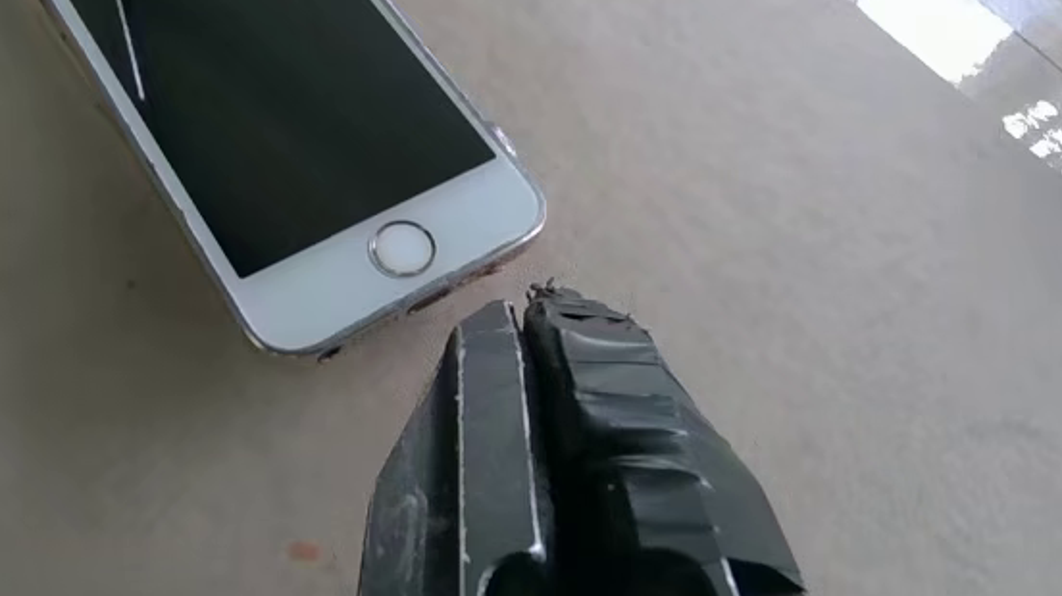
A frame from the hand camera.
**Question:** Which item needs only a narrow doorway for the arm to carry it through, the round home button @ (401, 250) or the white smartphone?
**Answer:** the round home button

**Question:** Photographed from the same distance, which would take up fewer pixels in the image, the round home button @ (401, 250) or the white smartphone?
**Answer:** the round home button

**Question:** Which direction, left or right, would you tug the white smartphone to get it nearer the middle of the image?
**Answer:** right

